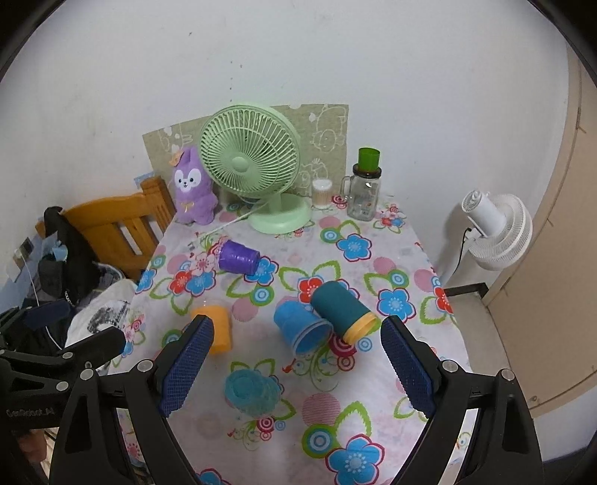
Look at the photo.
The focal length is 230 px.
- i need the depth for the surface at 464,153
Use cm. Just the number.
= 56.7
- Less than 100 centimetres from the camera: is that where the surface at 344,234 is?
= Yes
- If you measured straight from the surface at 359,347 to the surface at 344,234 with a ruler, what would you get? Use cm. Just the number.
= 29.3
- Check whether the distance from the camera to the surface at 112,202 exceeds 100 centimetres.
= No
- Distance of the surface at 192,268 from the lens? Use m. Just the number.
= 0.508
